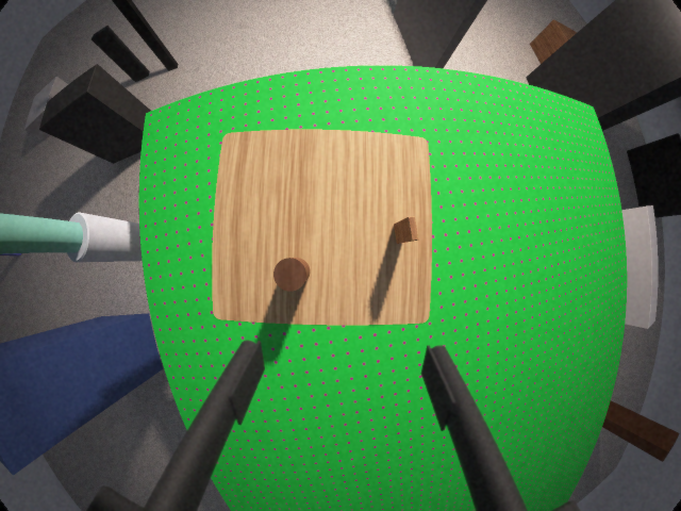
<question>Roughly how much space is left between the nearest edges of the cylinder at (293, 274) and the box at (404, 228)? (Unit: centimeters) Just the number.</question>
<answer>11.9</answer>
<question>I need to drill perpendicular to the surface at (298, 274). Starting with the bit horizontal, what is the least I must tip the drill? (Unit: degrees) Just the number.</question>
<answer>90</answer>
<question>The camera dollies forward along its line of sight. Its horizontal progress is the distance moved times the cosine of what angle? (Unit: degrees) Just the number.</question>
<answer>87</answer>
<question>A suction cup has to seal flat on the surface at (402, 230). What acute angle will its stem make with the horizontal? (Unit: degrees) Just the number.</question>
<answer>0</answer>
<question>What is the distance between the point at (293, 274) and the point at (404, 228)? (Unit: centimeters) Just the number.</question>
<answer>13.7</answer>
